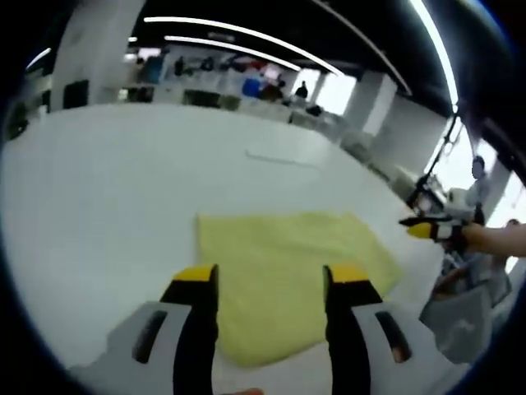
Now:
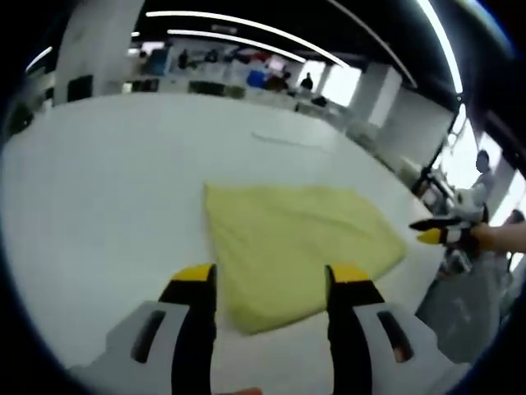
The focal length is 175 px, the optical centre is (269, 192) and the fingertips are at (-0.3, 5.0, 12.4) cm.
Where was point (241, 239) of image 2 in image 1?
[233, 277]
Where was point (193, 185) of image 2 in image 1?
[185, 212]
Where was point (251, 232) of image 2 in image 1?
[244, 269]
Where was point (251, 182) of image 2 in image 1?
[243, 211]
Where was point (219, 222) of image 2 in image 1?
[212, 259]
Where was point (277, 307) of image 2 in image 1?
[273, 342]
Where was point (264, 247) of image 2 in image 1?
[257, 284]
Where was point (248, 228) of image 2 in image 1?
[241, 264]
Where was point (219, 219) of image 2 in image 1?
[212, 255]
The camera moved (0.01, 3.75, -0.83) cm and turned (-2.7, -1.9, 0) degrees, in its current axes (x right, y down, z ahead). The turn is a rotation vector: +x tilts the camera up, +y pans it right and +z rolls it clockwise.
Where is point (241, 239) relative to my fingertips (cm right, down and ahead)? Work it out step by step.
Same point in image 1: (233, 277)
Lens distortion: too large to triangulate
Depth ≈ 20.3 cm
Right of the camera ≈ -3.4 cm
Down from the camera ≈ 5.7 cm
From the fingertips = (right, down, depth) - fingertips = (-3.4, 5.7, 20.3) - (-0.3, 5.0, 12.4) = (-3.1, 0.7, 7.9) cm
Between the fingers? no
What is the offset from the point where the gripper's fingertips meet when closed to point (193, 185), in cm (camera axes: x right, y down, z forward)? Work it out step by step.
Same point in image 1: (185, 212)
Lens distortion: too large to triangulate
Depth ≈ 26.1 cm
Right of the camera ≈ -12.1 cm
Down from the camera ≈ -1.1 cm
From the fingertips = (right, down, depth) - fingertips = (-12.1, -1.1, 26.1) - (-0.3, 5.0, 12.4) = (-11.8, -6.1, 13.7) cm
Between the fingers? no
